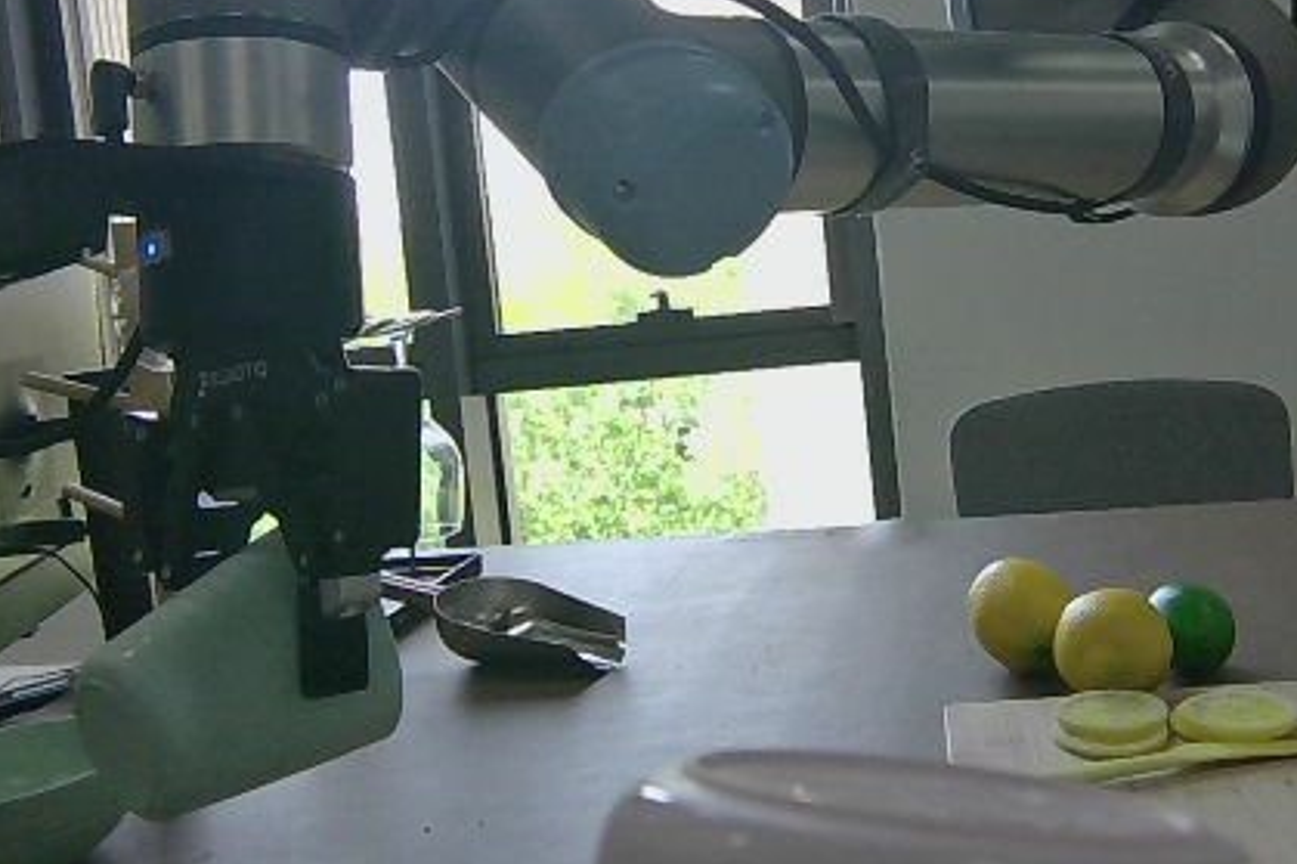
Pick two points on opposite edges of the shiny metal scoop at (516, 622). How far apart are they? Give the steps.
True span ~ 13.7 cm
Edge pixels: (433, 614), (624, 633)
Apparent span = sqrt((624 - 433)**2 + (633 - 614)**2) = 192 px
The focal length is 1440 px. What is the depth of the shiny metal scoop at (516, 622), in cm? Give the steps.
Depth = focal length * true span / apparent span = 1440 * 13.7 / 192 = 102.8 cm
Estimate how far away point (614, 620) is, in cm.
104.5
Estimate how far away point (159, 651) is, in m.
0.428
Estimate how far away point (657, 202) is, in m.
0.495
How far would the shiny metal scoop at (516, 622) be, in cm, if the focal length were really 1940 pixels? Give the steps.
Depth = focal length * true span / apparent span = 1940 * 13.7 / 192 = 138.4 cm
